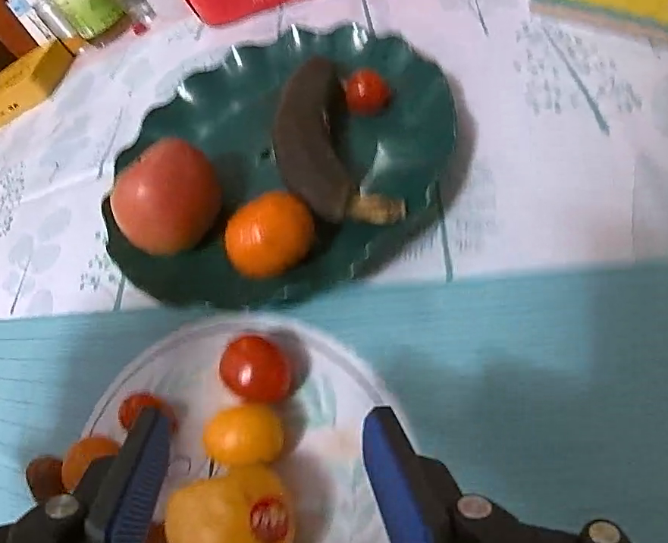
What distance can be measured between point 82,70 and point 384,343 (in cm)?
55.7

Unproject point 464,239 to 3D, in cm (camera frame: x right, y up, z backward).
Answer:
(6.8, 1.7, -23.4)

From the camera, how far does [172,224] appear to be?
24.7cm

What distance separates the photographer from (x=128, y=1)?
0.492 m

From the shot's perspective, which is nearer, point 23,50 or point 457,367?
point 457,367

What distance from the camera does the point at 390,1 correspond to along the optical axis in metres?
0.368

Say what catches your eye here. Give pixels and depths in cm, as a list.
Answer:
- small yellow-orange mandarin (243,434): 18.7 cm
- dark green scalloped plastic dish (424,108): 26.6 cm
- blackened banana (308,146): 24.7 cm
- red sticker (271,521): 15.8 cm
- orange tangerine (268,233): 21.9 cm
- red-yellow apple (167,196): 24.1 cm

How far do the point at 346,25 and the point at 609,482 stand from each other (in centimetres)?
33.1

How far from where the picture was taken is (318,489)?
0.632 ft

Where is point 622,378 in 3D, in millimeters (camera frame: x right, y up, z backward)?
(133, -45, -177)

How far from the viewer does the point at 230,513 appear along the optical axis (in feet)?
0.498

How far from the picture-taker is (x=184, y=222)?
9.83 inches

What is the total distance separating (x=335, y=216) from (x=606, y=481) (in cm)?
18.1

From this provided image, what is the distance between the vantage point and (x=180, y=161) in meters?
0.246

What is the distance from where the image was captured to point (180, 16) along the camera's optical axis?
19.24 inches

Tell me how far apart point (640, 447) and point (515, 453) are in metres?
0.060

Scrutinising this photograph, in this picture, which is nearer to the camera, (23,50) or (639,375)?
(639,375)

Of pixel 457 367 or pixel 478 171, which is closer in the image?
pixel 457 367
